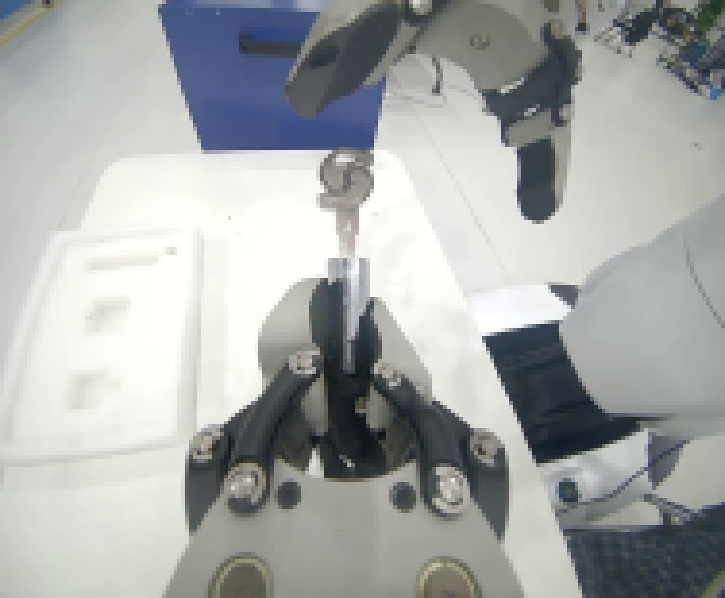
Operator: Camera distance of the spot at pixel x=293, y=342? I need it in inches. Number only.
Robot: 3.7
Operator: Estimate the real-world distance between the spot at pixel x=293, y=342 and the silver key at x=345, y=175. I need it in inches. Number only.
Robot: 2.8
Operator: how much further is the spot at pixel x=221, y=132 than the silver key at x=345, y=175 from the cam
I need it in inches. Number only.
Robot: 18.6
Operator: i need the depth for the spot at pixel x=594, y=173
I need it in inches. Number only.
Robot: 73.2
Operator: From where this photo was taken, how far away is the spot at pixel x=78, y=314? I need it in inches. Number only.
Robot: 12.4
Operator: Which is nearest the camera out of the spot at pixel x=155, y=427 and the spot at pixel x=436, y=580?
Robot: spot at pixel x=436, y=580
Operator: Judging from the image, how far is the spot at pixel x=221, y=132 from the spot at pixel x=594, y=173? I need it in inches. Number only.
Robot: 99.1
